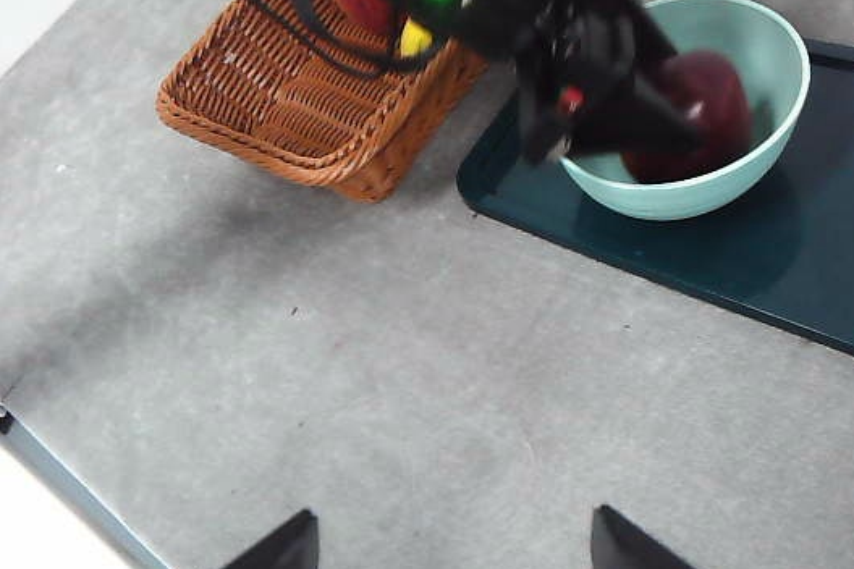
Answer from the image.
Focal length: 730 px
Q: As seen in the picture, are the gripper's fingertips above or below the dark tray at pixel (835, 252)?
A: Below
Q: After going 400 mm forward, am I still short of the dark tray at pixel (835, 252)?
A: Nope
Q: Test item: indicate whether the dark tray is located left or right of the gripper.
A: Right
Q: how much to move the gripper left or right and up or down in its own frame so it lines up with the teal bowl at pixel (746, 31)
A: 143 mm right, 91 mm up
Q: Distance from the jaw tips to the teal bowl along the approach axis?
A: 284 mm
